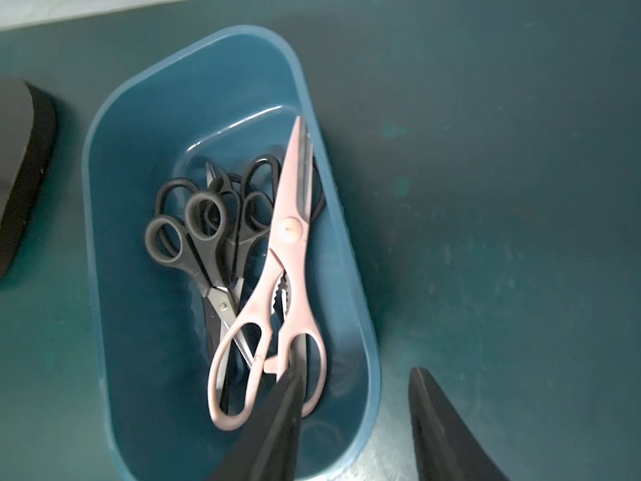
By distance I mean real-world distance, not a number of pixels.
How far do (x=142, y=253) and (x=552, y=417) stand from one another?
293 mm

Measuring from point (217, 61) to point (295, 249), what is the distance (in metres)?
0.136

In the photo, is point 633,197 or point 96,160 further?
point 96,160

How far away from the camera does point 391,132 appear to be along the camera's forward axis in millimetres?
206

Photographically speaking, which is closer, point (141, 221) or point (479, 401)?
point (479, 401)

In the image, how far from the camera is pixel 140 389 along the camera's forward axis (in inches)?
7.16

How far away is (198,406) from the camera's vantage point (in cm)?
20.1

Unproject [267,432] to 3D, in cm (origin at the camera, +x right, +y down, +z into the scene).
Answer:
(-1.3, 4.4, 6.8)

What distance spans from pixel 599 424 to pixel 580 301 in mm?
66

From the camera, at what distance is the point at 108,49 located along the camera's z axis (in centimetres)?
31.9

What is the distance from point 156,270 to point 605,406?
30.8 cm

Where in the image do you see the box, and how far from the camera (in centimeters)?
[93, 208], 19.3 centimeters

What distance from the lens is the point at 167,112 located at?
0.221 m

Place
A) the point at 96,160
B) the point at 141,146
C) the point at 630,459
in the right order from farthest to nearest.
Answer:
the point at 141,146, the point at 96,160, the point at 630,459

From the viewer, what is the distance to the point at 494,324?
16.9 cm

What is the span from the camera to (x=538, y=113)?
17.6cm

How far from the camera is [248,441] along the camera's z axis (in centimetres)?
6.5

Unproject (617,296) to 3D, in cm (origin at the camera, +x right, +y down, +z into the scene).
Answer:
(18.1, 3.2, 15.0)
